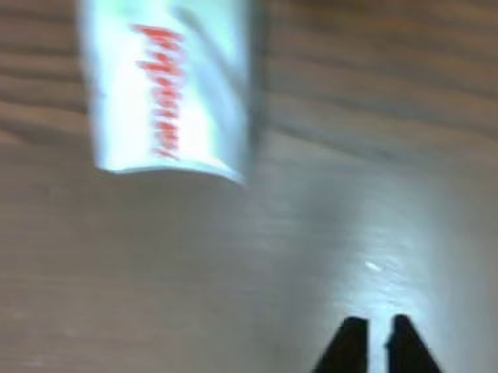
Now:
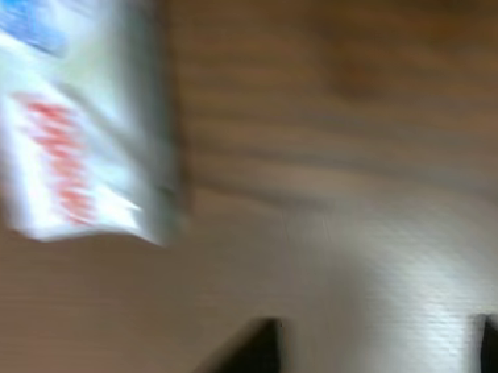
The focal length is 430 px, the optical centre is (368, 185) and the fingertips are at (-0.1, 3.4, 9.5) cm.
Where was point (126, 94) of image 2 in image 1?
[238, 23]
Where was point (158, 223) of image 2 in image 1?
[244, 158]
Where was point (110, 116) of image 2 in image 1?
[220, 44]
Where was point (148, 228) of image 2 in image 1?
[234, 163]
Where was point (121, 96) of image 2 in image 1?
[233, 24]
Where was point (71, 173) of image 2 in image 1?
[166, 101]
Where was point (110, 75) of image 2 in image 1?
[224, 1]
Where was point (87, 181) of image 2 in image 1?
[180, 110]
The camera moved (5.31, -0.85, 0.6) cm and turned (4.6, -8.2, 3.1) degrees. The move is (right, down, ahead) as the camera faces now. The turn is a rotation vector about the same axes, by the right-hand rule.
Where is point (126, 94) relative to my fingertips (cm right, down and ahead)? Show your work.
In image 1: (238, 23)
Lens distortion: small
With the camera's turn undone = (238, 23) rotated by (-4.6, 8.2, -3.1) degrees = (298, 71)
Parallax in x = 298 - 126 = 172 px
Pixels from centre = 298 - 368 = -70 px
Depth = (focal length · move right - pixels from centre · move ahead) / parallax = (430 · 5.31 - (-70) · 0.6) / 172 = (2283.3 - (-42)) / 172 = 2325.3 / 172 = 13.5 cm
Right of the camera = (x - centre x) · depth / focal length = (126 - 368) · 13.5 / 430 = -7.6 cm
Down from the camera = (y - centre y) · depth / focal length = (94 - 185) · 13.5 / 430 = -2.9 cm
From the fingertips = (right, down, depth) - fingertips = (-7.6, -2.9, 13.5) - (-0.1, 3.4, 9.5) = (-7.5, -6.3, 4.0) cm
Would closing now pinch that exact spot? no
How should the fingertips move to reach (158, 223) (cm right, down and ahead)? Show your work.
In image 1: (244, 158)
Lens distortion: small
With the camera's turn undone = (244, 158) rotated by (-4.6, 8.2, -3.1) degrees = (308, 198)
Parallax in x = 308 - 158 = 150 px
Pixels from centre = 308 - 368 = -60 px
Depth = (focal length · move right - pixels from centre · move ahead) / parallax = (430 · 5.31 - (-60) · 0.6) / 150 = (2283.3 - (-36)) / 150 = 2319.3 / 150 = 15.5 cm
Right of the camera = (x - centre x) · depth / focal length = (158 - 368) · 15.5 / 430 = -7.6 cm
Down from the camera = (y - centre y) · depth / focal length = (223 - 185) · 15.5 / 430 = 1.4 cm
From the fingertips = (right, down, depth) - fingertips = (-7.6, 1.4, 15.5) - (-0.1, 3.4, 9.5) = (-7.5, -2.0, 6.0) cm
Would closing now pinch that exact spot? no
